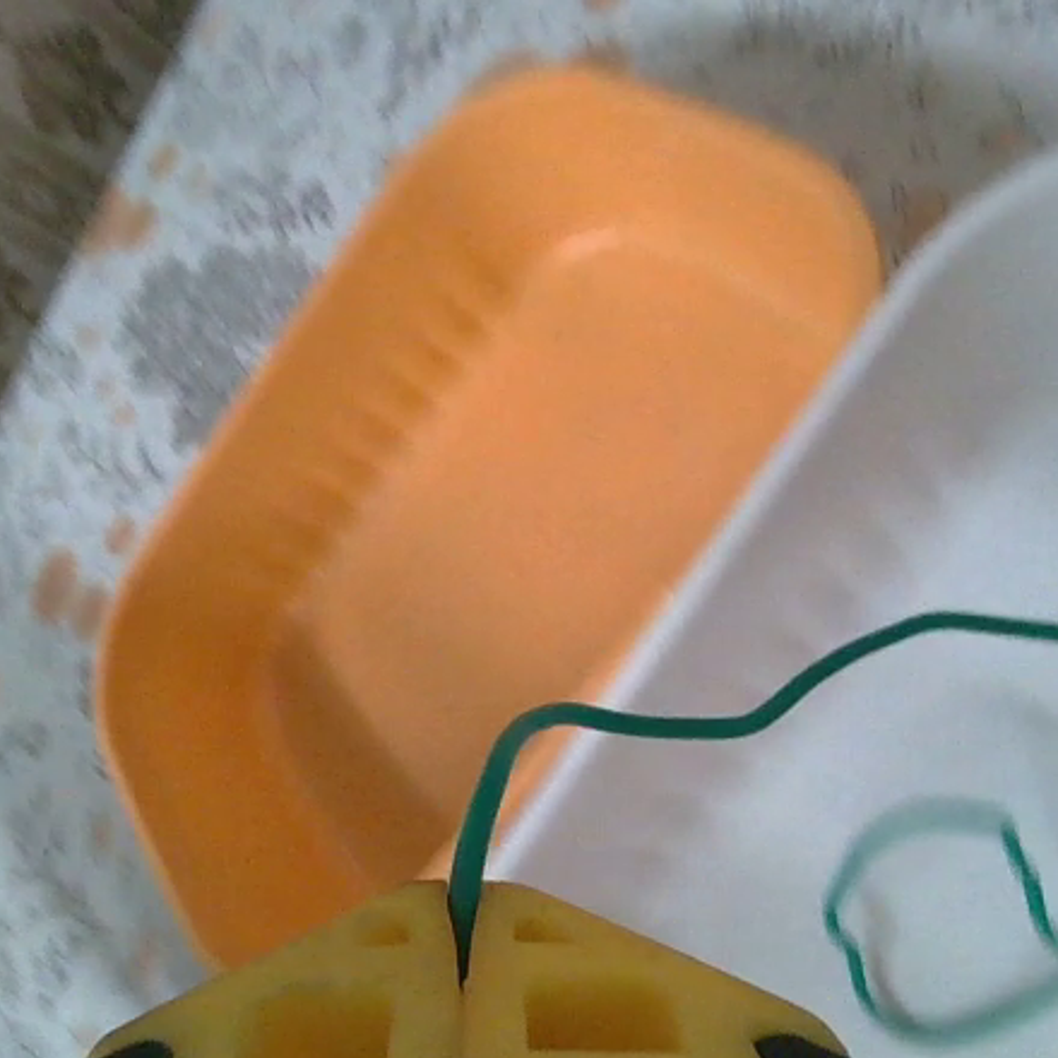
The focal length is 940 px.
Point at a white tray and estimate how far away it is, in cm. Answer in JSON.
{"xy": [1001, 455], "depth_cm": 20.5}
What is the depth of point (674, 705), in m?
0.20
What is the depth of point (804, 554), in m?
0.19
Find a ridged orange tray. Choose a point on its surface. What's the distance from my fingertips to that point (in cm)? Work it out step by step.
Where the fingertips would meet: pixel (461, 934), depth ≈ 9.3 cm
Ridged orange tray: pixel (590, 301), depth ≈ 30.0 cm
Forward = object depth − fingertip depth = 30.0 − 9.3 = 20.7 cm
Right of the fingertips ≈ 4.4 cm
Down from the fingertips ≈ -12.3 cm
Distance = √(forward² + right² + down²) = √(20.7² + 4.4² + (-12.3)²) = 24.5 cm
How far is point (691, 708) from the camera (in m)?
0.20
